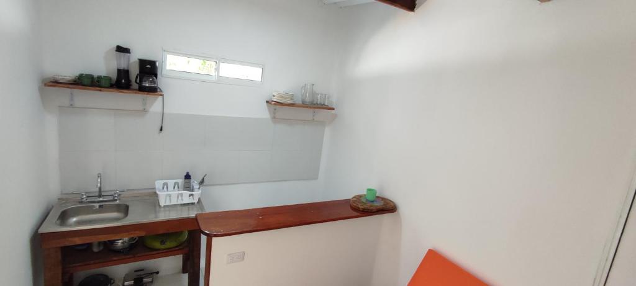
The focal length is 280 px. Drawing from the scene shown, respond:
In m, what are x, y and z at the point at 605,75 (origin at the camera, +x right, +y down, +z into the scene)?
(1.20, -0.28, 1.19)

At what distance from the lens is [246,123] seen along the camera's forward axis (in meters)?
2.66

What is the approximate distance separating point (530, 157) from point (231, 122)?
2.20m

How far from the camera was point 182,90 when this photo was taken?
2.36m

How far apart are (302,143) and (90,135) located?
69.3 inches

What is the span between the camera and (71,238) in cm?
175

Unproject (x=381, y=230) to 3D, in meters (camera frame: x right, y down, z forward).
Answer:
(0.50, 0.69, 2.24)

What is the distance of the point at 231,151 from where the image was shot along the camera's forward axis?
2.64 metres

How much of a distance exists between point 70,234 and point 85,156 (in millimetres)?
635

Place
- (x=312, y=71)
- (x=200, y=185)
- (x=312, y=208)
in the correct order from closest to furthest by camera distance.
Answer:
(x=312, y=208) < (x=200, y=185) < (x=312, y=71)

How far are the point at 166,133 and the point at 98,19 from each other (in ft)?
3.01

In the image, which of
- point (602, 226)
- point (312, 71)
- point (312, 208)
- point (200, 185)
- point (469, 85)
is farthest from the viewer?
point (312, 71)

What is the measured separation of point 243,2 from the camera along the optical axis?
2.44m

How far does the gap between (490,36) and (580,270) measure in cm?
122

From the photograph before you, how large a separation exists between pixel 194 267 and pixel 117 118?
50.9 inches

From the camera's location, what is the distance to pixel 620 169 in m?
1.15

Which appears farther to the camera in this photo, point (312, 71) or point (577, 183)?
point (312, 71)

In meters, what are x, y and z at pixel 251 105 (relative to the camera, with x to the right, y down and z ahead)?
(-0.62, -0.35, 2.66)

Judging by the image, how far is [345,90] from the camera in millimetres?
2844

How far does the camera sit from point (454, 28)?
70.4 inches

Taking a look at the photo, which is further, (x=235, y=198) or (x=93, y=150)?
(x=235, y=198)

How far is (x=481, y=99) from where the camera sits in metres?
1.63

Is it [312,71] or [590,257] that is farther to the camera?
[312,71]
